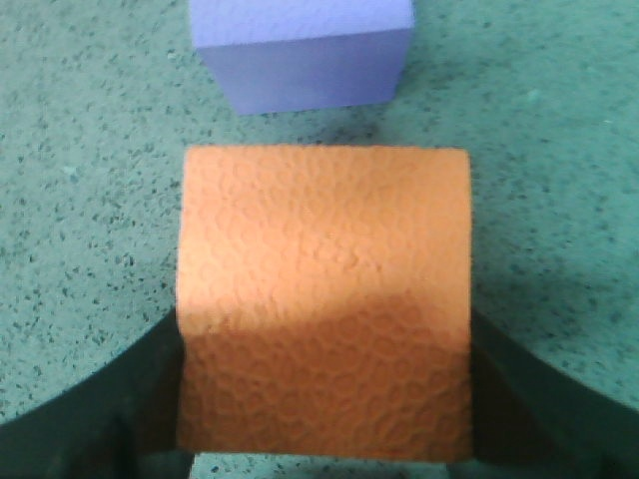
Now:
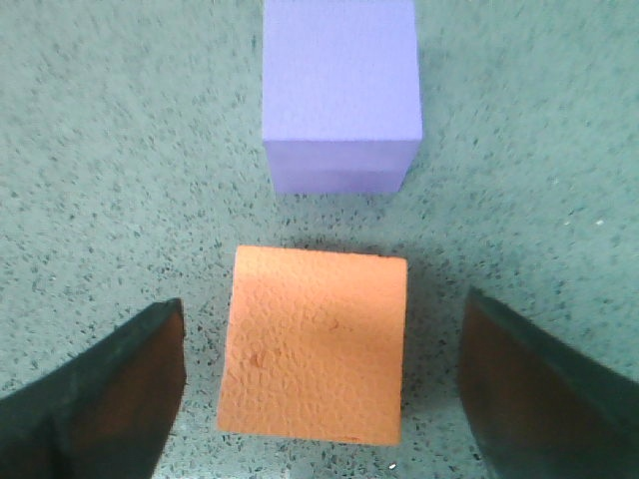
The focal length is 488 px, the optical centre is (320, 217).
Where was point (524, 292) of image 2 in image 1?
[556, 213]
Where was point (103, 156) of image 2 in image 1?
[21, 84]
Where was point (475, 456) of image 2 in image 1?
hidden
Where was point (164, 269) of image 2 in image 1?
[112, 219]
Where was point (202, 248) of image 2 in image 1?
[155, 190]
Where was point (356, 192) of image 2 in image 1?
[339, 104]
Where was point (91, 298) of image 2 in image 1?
[31, 260]
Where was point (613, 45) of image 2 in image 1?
out of view
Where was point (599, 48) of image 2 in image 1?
out of view
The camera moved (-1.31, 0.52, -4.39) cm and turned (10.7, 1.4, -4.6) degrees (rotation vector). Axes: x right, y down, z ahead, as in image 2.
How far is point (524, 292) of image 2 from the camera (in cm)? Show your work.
In image 1: (556, 213)
Lens distortion: small
With the camera's turn undone = (556, 213) rotated by (-10.7, -1.4, 4.6) degrees = (542, 323)
Parallax in y = 323 - 292 = 31 px
Pixels from centre = 323 - 217 = 106 px
Depth = (focal length · move down - pixels from centre · move ahead) / parallax = (488 · 0.52 - 106 · (-4.39)) / 31 = (253.76 - (-465.34)) / 31 = 719.1 / 31 = 23.2 cm
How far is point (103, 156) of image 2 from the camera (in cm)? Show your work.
In image 1: (21, 84)
Lens distortion: small
With the camera's turn undone = (21, 84) rotated by (-10.7, -1.4, 4.6) degrees = (24, 154)
Parallax in x = 24 - 103 = -79 px
Pixels from centre = 24 - 320 = -296 px
Depth = (focal length · move right - pixels from centre · move ahead) / parallax = (488 · (-1.31) - (-296) · (-4.39)) / (-79) = (-639.28 - 1299.44) / (-79) = -1938.72 / (-79) = 24.5 cm
